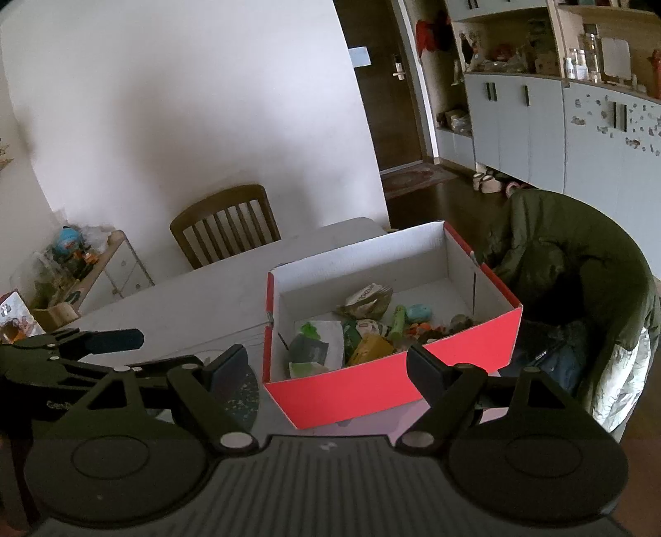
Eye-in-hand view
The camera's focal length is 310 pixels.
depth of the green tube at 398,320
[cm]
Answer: Roughly 41.1 cm
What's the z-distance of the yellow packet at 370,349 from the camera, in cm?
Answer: Roughly 35.2 cm
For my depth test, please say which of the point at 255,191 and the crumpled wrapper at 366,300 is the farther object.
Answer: The point at 255,191
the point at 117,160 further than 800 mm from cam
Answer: Yes
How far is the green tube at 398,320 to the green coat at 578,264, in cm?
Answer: Roughly 44.4 cm
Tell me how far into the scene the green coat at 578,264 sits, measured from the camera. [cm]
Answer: Roughly 48.7 cm
